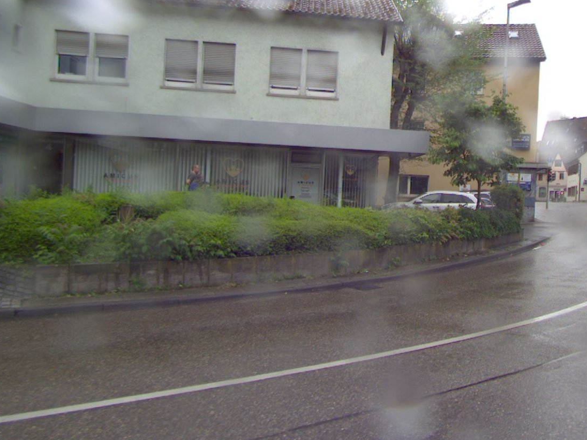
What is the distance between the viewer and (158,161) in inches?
681

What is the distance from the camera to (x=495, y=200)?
1685 centimetres

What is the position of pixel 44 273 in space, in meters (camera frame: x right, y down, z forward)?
(-3.43, 0.70, 7.97)

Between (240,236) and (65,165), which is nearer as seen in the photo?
(240,236)

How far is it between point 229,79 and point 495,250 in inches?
379

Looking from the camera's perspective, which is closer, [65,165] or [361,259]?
[361,259]

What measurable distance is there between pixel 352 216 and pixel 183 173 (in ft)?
21.6

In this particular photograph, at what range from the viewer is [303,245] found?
394 inches

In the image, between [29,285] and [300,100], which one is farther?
[300,100]

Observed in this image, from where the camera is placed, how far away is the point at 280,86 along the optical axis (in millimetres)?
16989

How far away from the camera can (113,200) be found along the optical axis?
1049 cm

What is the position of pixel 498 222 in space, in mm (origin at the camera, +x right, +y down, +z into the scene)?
(6125, 84, 15109)

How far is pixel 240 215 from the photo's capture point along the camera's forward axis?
9.97 m

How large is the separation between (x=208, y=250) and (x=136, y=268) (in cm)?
115

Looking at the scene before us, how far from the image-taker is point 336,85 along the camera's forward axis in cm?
1691

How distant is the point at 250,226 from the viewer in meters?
9.46

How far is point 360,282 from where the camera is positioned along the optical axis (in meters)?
10.5

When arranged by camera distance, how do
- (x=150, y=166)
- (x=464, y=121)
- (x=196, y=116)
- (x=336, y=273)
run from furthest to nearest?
(x=150, y=166) > (x=196, y=116) > (x=464, y=121) > (x=336, y=273)

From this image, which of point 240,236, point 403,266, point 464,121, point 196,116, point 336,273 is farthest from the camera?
point 196,116

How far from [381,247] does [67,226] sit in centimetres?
587

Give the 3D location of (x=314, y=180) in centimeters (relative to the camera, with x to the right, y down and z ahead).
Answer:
(73, -128, 1788)

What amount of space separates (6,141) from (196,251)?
36.5 feet

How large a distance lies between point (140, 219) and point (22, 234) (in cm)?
233
